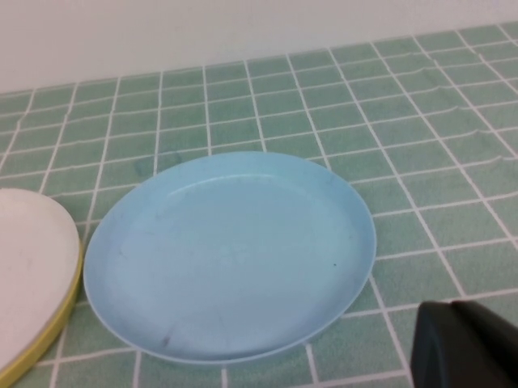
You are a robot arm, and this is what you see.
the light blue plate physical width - 190 mm.
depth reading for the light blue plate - 334 mm.
